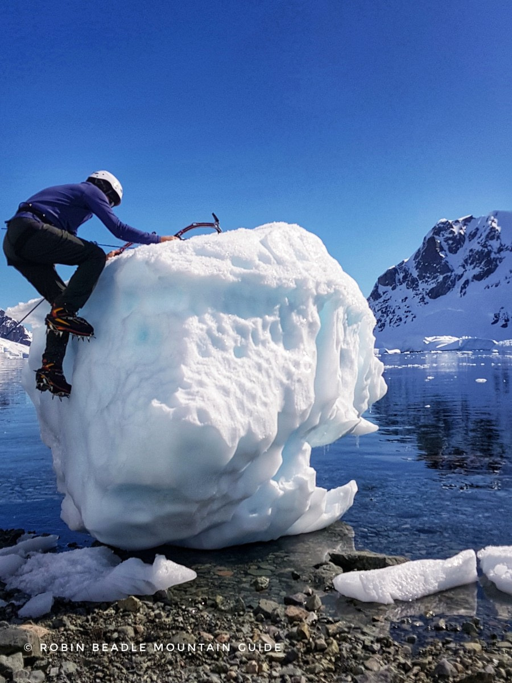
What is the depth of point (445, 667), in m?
3.449
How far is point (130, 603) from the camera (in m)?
4.344
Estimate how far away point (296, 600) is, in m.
4.551
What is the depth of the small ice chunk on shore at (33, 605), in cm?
439.8
